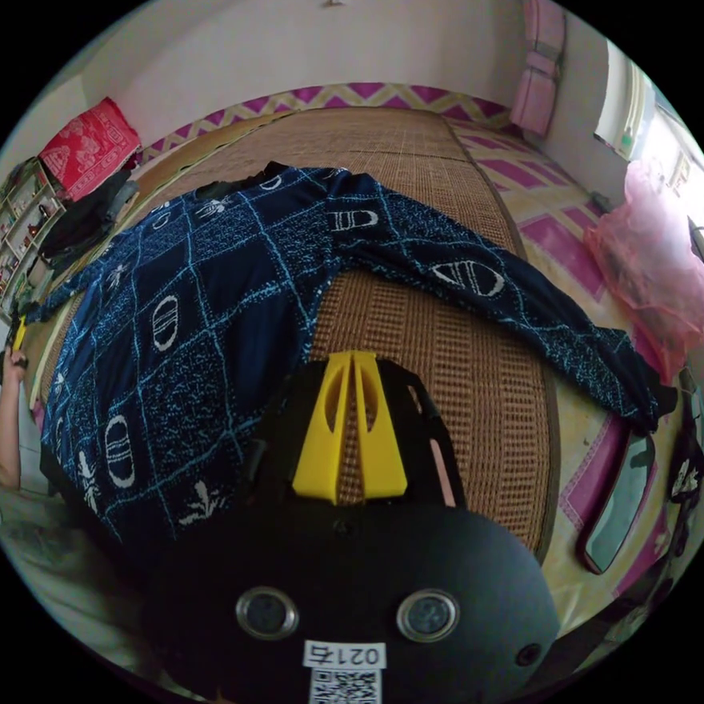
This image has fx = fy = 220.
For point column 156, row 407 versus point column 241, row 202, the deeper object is point column 241, row 202.
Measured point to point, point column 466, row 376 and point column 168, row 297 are 0.437 m apart.
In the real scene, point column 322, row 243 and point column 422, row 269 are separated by 0.145 m, point to point.
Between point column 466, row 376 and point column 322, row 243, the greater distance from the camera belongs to point column 322, row 243.
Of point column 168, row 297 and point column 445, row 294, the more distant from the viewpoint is point column 168, row 297.
